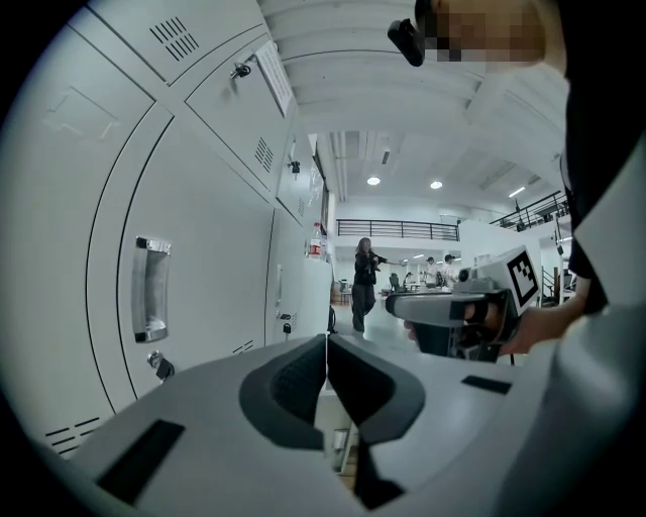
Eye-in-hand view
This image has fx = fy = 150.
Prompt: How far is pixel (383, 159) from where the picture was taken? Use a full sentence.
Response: The estimated depth of pixel (383, 159) from the camera is 412.0 cm.

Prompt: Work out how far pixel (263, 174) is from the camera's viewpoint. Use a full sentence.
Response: From the lens, pixel (263, 174) is about 31.5 cm away.

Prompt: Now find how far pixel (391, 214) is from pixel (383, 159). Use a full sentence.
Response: The actual distance between pixel (383, 159) and pixel (391, 214) is close to 230.0 cm.

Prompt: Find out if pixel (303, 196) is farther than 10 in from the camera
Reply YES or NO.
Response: YES

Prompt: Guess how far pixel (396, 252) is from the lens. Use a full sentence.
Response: Pixel (396, 252) sits 572.0 cm from the camera.

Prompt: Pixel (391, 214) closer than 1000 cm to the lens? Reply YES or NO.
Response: YES

